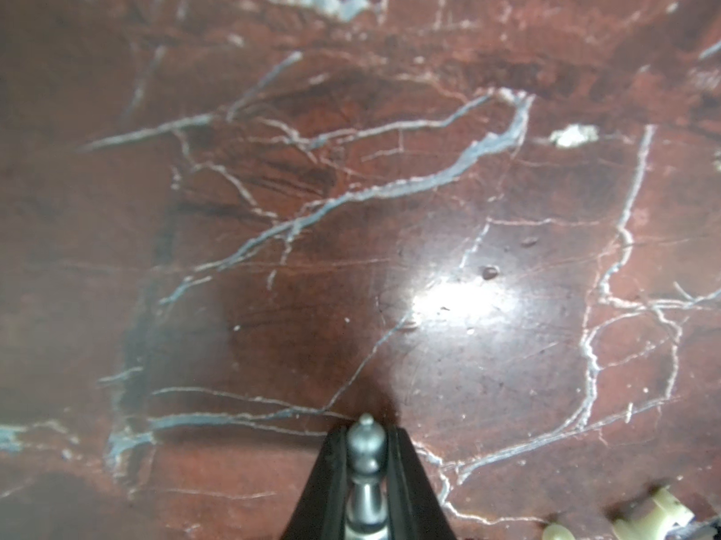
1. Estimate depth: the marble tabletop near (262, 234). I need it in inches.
2.7 in.
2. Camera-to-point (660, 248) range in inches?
3.2 in.
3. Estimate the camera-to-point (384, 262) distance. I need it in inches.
2.9 in.
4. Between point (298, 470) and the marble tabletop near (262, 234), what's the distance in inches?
3.0 in.
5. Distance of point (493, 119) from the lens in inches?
2.5 in.
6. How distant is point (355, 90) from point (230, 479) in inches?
4.4 in.
